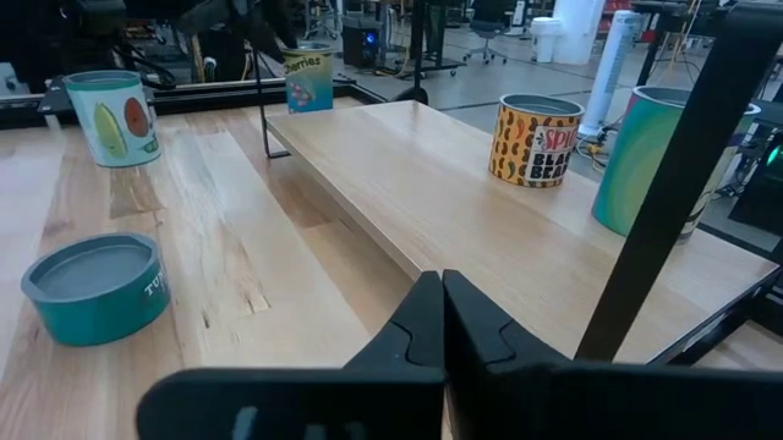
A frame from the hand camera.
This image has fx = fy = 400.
**Question:** Would denying that the vegetable can located at (113, 116) is to the left of the green can located at (642, 154) be a mistake?
**Answer:** yes

**Question:** To push the green can located at (642, 154) away from the vegetable can located at (113, 116), which side of the green can located at (642, 154) does my hand go on, right or left, from the camera's view?
**Answer:** left

**Question:** For a narrow frame that holds only half the photo, right or left, which half should go in so the flat teal tin located at (94, 287) is included?
**Answer:** left

**Question:** If you had to point to where the flat teal tin located at (94, 287) isn't, would you point right or left of centre?
**Answer:** right

